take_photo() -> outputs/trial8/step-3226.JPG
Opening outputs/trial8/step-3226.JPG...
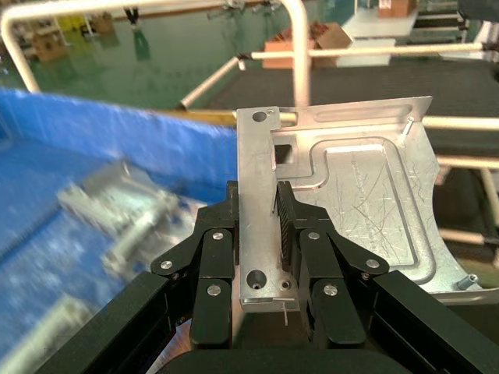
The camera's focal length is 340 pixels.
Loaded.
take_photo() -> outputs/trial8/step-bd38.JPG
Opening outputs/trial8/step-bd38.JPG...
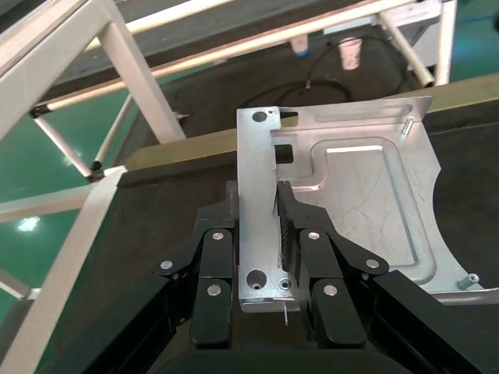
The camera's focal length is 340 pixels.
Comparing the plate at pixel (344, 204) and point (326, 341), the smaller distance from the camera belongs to point (326, 341).
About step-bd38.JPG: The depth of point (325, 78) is one hundred twenty-two centimetres.
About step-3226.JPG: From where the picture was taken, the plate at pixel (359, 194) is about eighteen centimetres away.
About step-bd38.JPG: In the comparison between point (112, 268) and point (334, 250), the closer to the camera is point (334, 250).
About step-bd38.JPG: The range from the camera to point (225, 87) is one hundred thirty-nine centimetres.
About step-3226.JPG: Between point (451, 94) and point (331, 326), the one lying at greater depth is point (451, 94).
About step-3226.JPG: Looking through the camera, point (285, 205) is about fourteen centimetres away.
